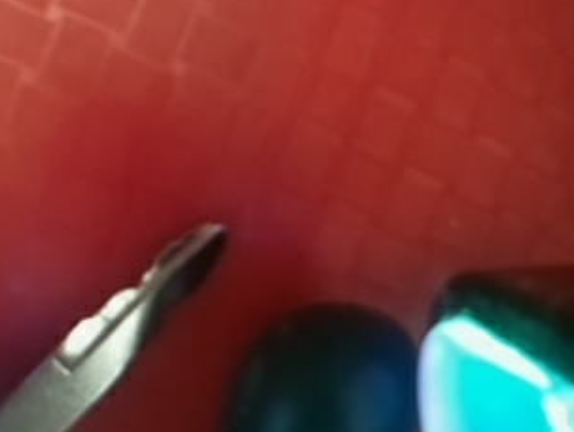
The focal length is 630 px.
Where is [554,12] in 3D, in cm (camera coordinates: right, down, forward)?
(3.8, -2.9, 9.0)

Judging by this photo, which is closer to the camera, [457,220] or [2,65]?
[2,65]

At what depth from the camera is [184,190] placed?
79mm

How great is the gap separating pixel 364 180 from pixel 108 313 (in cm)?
3.8

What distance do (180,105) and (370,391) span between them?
0.041 m

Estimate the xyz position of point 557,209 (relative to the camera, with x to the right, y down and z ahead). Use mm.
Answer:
(40, -1, 96)

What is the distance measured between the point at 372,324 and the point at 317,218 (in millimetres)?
15

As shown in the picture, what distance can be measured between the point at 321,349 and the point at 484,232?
3.2 centimetres

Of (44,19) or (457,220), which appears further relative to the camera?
(457,220)

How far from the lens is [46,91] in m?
0.072

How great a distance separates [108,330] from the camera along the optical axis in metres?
0.079

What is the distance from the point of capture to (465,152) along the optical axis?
9.0 centimetres

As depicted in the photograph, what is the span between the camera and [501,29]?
8.8 centimetres

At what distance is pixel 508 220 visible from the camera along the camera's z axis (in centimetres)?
9.4

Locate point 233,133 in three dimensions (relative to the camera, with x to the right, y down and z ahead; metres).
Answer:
(-0.007, -0.010, 0.080)

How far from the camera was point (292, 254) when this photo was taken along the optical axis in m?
0.085

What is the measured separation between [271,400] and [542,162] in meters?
0.052

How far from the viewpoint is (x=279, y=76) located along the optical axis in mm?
80

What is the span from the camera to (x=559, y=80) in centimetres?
9.2
